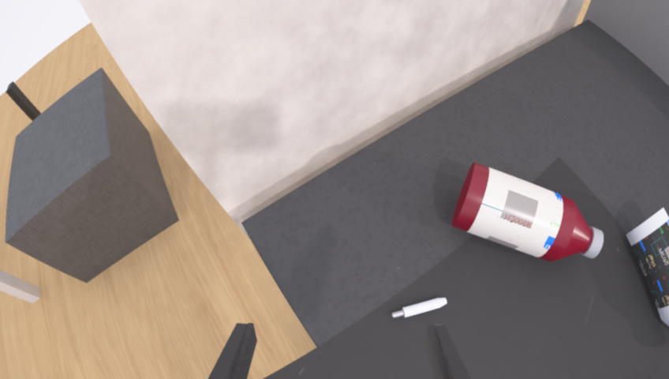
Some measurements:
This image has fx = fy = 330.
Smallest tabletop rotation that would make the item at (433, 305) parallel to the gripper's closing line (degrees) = 12
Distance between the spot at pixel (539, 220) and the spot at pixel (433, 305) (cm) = 12
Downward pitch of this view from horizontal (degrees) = 60
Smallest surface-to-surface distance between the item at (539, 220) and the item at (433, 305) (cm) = 6
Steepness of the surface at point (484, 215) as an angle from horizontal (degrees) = 52
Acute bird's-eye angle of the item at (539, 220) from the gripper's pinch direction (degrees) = 24
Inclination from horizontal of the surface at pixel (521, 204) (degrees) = 17
